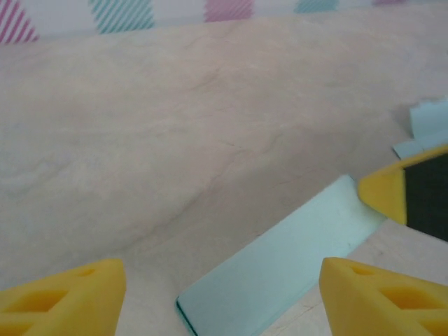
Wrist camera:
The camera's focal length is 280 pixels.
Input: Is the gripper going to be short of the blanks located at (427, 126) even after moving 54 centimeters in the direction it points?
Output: no
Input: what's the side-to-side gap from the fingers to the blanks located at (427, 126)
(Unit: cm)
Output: About 28.0 centimeters to the right.
